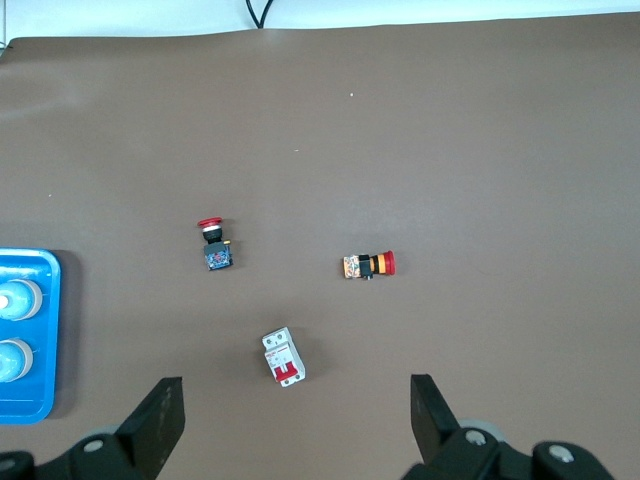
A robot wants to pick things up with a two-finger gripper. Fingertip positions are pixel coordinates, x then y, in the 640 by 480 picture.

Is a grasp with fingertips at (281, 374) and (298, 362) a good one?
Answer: No

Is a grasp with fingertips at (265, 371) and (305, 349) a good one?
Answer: Yes

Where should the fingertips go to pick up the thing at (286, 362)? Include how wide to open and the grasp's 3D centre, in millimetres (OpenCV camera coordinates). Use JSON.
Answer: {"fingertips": [[265, 364], [301, 348]], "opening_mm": 57, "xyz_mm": [-56, 169, 568]}

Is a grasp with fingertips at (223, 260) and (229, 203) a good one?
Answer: No

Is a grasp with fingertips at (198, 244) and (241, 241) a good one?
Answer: Yes

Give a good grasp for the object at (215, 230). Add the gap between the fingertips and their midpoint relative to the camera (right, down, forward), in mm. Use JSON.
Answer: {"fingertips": [[201, 247], [237, 239]], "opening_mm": 59, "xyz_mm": [-161, 3, 608]}

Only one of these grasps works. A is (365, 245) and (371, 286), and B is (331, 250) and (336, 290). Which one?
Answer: A

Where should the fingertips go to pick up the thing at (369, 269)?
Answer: [[366, 248], [370, 283]]

